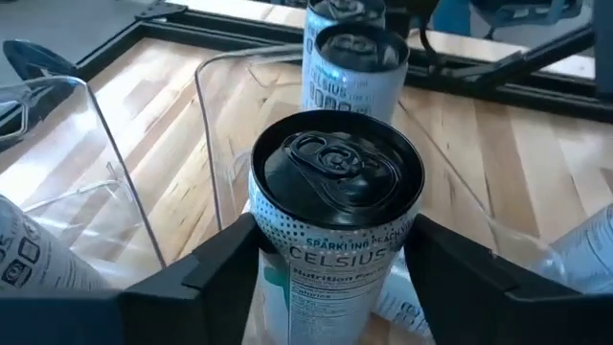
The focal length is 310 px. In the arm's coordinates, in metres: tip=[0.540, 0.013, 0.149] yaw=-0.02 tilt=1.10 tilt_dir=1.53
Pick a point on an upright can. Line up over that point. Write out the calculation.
Upright can: pixel (334, 220)
Going straight down, the gripper lands at: (337, 229)
Gap right in the picture ≈ -0.004 m
Gap up in the picture ≈ -0.013 m (measured in the arm's xy plane; from this camera angle, the point appears above the landing spot)
Picture right, in the arm's axes = (cos(yaw), sin(yaw)) = (cos(-0.02), sin(-0.02)) = (1.000, -0.020)
Picture up, in the arm's axes = (-sin(yaw), cos(yaw)) = (0.020, 1.000)
Move = gap right × picture right + gap up × picture up = -0.004 × (1.000, -0.020) + (-0.013) × (0.020, 1.000) = (-0.004, -0.013) m
Target = tip + move = (0.540, 0.013) + (-0.004, -0.013) = (0.536, 0.000) m
Distance to move = √((-0.004)² + (-0.013)²) = 0.014 m
Lined up before moving (within 0.02 m)? 0.014 < 0.02, so yes
